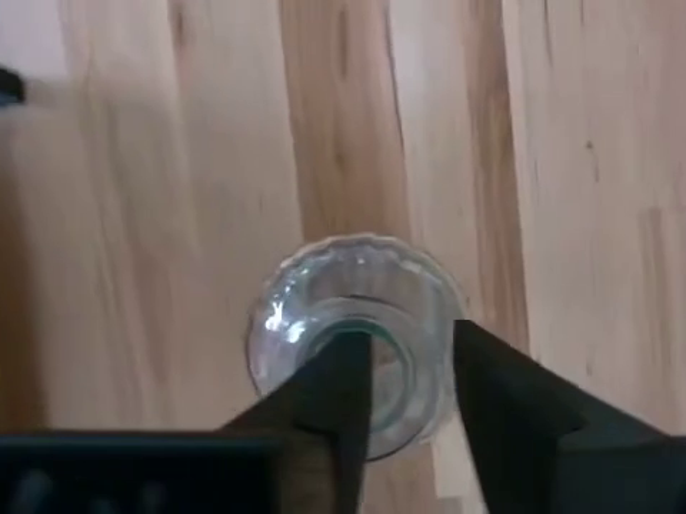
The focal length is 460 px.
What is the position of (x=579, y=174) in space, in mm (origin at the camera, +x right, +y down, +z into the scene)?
(86, -30, 162)

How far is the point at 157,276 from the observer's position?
17.7 centimetres

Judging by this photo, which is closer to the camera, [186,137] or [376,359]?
[376,359]

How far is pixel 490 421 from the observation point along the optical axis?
79mm

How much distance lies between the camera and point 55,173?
0.174m

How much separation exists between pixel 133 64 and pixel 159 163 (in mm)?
35

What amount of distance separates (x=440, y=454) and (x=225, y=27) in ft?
0.581

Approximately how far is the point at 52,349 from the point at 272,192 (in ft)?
0.342

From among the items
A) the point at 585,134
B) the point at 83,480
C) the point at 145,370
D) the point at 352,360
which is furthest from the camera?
the point at 145,370

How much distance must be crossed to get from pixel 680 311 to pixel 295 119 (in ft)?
0.529

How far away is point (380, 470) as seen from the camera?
18.2 cm

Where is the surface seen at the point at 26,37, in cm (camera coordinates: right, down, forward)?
(-11.0, -7.6, 16.8)

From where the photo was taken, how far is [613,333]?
16.9 centimetres

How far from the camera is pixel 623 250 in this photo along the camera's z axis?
164mm

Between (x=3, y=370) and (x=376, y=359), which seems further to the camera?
(x=3, y=370)

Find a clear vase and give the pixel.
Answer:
(343, 321)

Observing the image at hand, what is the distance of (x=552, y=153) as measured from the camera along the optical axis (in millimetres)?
162

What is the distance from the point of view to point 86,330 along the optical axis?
18.1 centimetres
